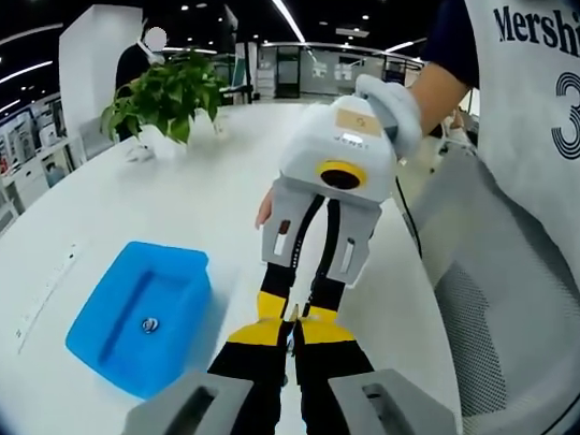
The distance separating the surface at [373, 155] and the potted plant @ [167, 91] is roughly 560 millimetres.
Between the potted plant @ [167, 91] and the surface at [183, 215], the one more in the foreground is the surface at [183, 215].
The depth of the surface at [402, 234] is 345 millimetres.
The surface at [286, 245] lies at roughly 166 millimetres from the camera.
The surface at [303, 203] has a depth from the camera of 173 millimetres.
